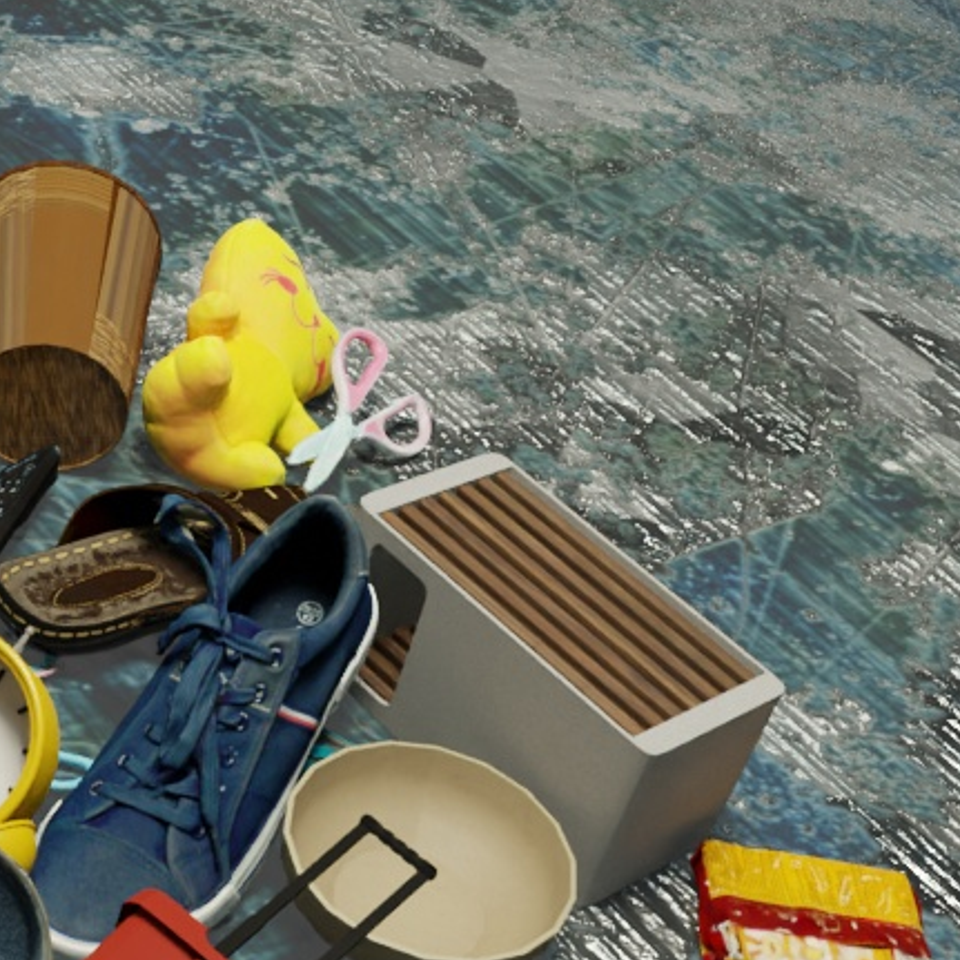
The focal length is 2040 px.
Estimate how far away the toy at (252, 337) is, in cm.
132.9
